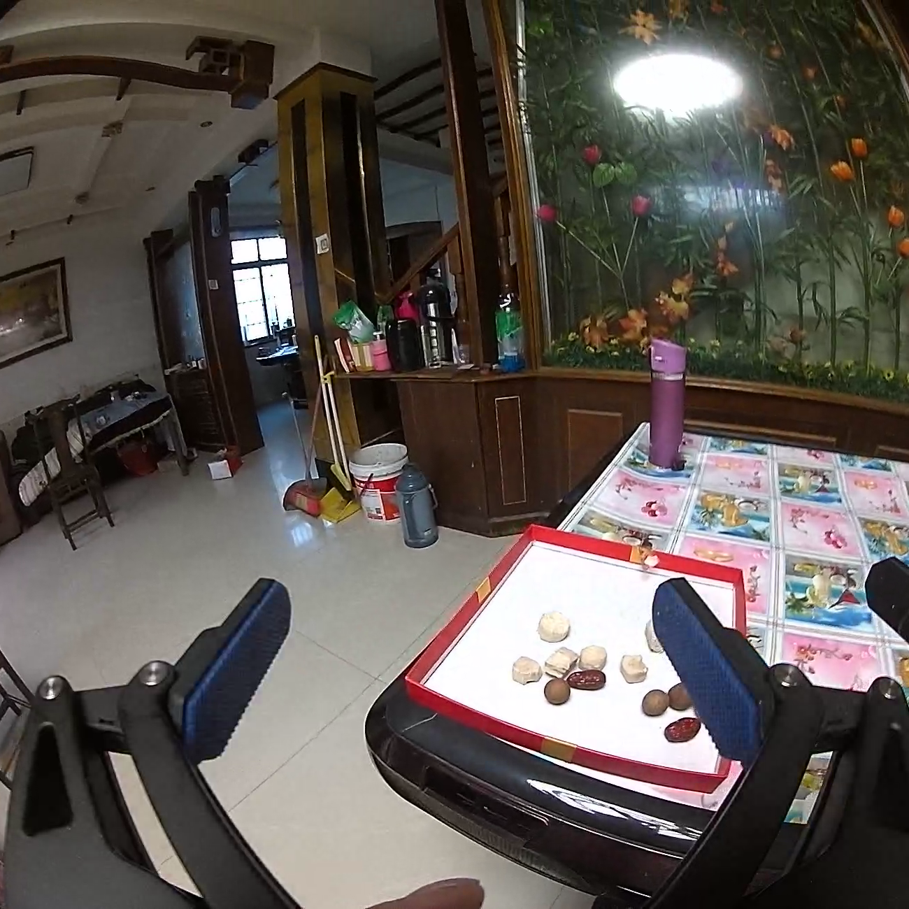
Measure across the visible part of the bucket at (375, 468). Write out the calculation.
True span ~ 39.7 cm
Edge pixels: (378, 444), (378, 522)
Span in pixels = 522 - 444 = 78 px
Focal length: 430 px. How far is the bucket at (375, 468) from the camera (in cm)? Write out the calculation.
Distance from the camera = focal length * true span / span in pixels = 430 * 39.7 / 78 = 218.9 cm
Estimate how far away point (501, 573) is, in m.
0.452
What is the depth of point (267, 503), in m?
2.450
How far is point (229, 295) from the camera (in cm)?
301.9
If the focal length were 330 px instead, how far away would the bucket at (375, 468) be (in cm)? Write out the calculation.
Distance from the camera = focal length * true span / span in pixels = 330 * 39.7 / 78 = 168.0 cm
